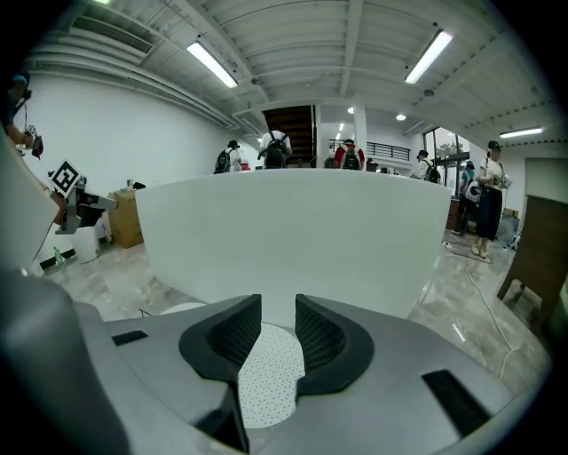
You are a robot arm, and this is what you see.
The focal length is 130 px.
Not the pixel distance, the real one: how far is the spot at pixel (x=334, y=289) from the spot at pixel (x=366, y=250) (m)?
The distance is about 0.156 m.

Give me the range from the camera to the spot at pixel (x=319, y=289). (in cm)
Close to 38.8 cm.

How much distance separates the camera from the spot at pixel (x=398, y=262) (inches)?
Looks like 11.6 in.

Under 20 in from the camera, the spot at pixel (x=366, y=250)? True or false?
true

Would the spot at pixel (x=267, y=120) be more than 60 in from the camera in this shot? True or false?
true

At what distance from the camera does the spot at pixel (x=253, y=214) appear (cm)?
The spot at pixel (x=253, y=214) sits about 36.4 cm away.

